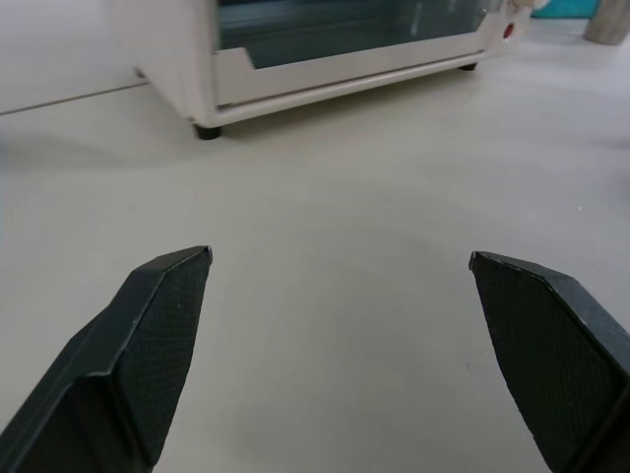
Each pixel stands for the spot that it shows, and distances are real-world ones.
[request] Checking: how far is the spot at pixel [119, 88] from the spot at pixel [584, 407]?
[reply] They're about 35.2 cm apart.
[request] I'd like to know which is nearer the camera: the spot at pixel [119, 88] or the spot at pixel [176, 91].
[reply] Looks like the spot at pixel [176, 91].
[request] Is the spot at pixel [147, 417] less than 5 cm out from the lens?
[reply] No.
